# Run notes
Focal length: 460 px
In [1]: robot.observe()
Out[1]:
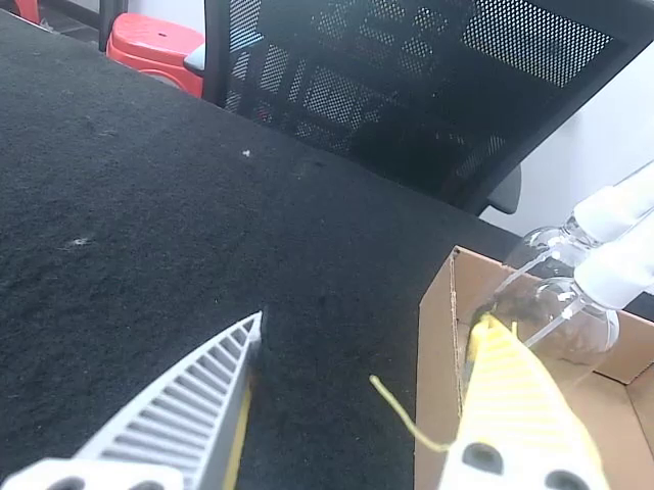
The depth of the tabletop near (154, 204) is 290 millimetres.
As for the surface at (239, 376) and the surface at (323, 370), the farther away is the surface at (323, 370).
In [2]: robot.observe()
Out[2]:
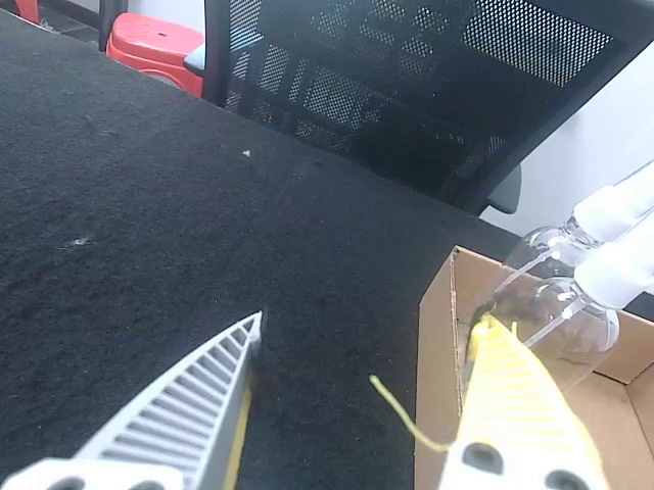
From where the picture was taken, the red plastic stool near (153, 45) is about 1111 millimetres away.
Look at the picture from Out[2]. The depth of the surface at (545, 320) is 194 millimetres.
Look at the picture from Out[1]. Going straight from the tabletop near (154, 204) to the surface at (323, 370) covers 146 millimetres.
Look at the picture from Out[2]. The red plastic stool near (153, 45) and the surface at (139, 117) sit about 877 millimetres from each other.
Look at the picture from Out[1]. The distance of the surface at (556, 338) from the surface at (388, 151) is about 410 millimetres.
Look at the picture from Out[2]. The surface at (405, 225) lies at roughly 366 millimetres from the camera.
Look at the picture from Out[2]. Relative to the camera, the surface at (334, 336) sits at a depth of 260 millimetres.
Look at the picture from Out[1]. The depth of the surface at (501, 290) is 225 millimetres.
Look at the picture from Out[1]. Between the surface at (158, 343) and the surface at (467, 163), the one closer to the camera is the surface at (158, 343).
